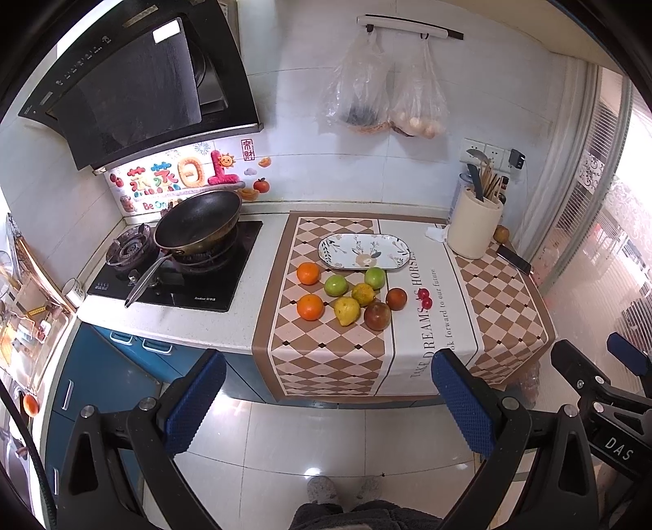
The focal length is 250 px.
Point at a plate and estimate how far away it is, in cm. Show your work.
Position in the image: (340, 251)
Edges: (318, 251), (409, 251)
Size in the image = 409 - 318 = 91 px
Actual size ≈ 27.9 cm
Distance = focal length * actual size / size in the image = 250 * 27.9 / 91 = 76.6 cm
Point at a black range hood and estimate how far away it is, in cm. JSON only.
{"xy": [166, 98], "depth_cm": 39.8}
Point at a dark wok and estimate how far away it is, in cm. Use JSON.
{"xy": [195, 225], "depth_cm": 77.6}
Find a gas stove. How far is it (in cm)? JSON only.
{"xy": [191, 285], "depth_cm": 68.2}
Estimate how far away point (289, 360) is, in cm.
56.7
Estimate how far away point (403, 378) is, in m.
0.625
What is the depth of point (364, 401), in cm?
76.4
